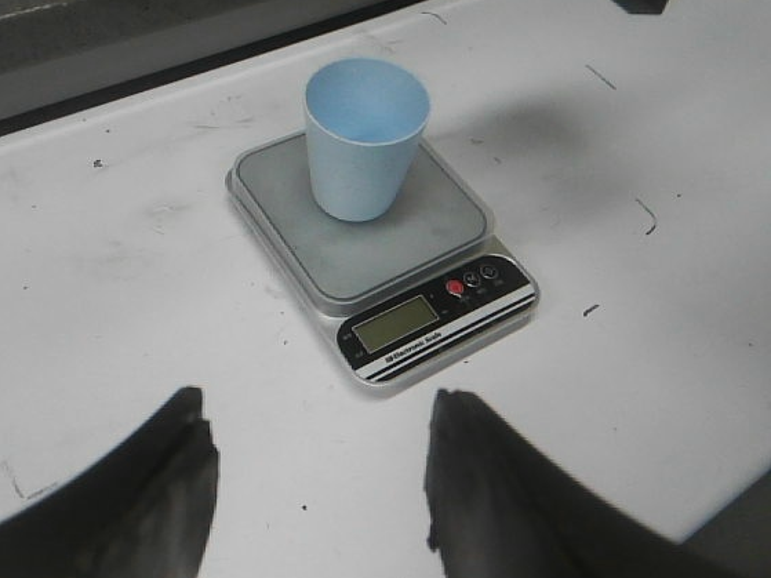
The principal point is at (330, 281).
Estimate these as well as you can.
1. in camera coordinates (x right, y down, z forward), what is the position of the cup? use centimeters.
(2.4, -11.2, 43.3)
